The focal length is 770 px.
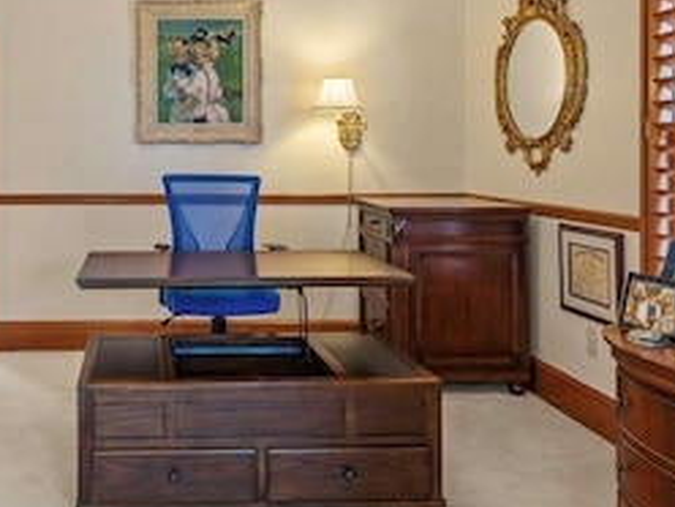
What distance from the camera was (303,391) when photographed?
2.73 metres

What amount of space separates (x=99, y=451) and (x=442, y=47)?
356 centimetres

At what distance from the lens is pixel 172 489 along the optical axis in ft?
8.75

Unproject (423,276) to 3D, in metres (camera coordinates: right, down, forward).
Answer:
(0.41, 0.10, 4.29)

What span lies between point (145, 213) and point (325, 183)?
118 cm

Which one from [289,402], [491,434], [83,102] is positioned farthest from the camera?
[83,102]

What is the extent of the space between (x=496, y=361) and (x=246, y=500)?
6.83ft

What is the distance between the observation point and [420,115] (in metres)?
5.16

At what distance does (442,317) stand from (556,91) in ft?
4.24

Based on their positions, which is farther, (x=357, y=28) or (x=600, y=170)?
(x=357, y=28)

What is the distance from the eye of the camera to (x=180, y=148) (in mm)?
4819

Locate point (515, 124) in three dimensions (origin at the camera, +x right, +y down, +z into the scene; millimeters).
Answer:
(948, -746, 4598)

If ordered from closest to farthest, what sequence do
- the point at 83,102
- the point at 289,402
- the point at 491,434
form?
the point at 289,402, the point at 491,434, the point at 83,102

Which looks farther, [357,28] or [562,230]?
[357,28]

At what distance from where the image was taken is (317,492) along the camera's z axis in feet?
9.14

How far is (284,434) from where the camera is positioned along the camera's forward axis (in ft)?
9.01

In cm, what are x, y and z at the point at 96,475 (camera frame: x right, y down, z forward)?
(-83, 75, 260)

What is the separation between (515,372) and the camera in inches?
177

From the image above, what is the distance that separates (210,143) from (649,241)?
250 centimetres

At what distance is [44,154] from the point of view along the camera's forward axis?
460 centimetres

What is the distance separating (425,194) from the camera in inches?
207

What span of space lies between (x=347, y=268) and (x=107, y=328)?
232cm

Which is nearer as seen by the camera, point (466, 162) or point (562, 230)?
point (562, 230)
